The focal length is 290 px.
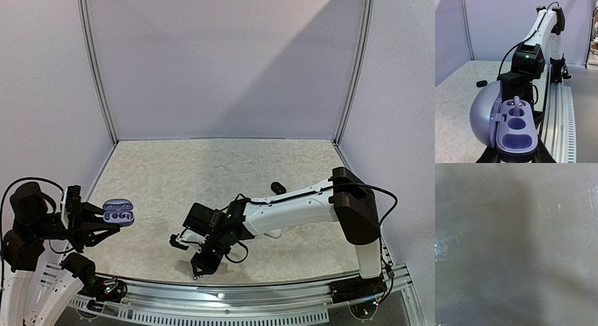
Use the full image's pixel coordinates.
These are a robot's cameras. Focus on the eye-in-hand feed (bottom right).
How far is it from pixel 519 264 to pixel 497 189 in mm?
27

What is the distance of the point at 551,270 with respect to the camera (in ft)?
0.33

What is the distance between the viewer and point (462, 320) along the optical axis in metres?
0.10

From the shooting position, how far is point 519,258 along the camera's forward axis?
100mm

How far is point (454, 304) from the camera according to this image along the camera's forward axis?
105mm

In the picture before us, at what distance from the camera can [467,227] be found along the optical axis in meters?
0.10

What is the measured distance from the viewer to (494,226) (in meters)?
0.10

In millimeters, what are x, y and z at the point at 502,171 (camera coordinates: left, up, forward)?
(5, 25, 98)

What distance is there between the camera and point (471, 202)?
3.93 inches

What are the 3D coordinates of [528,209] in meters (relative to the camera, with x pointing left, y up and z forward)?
(-0.004, 0.012, 0.098)

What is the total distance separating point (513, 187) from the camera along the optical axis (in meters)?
0.10

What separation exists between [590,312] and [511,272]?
0.03m

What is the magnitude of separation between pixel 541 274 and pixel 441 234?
0.04m

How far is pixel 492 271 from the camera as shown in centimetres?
10.2

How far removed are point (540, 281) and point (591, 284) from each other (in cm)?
1.8

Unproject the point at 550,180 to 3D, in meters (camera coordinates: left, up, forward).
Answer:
(-0.012, 0.021, 0.096)

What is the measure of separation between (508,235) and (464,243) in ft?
0.05
